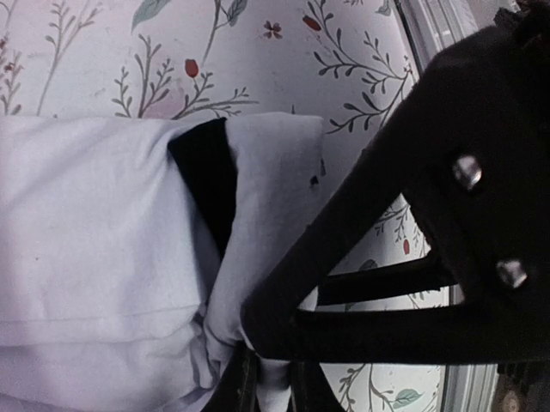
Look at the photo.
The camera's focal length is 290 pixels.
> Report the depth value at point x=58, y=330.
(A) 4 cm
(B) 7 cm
(B)
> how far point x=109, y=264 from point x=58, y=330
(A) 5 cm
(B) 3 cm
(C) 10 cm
(B)
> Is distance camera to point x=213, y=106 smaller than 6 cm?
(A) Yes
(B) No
(B)
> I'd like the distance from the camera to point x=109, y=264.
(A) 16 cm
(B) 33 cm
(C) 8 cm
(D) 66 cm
(C)
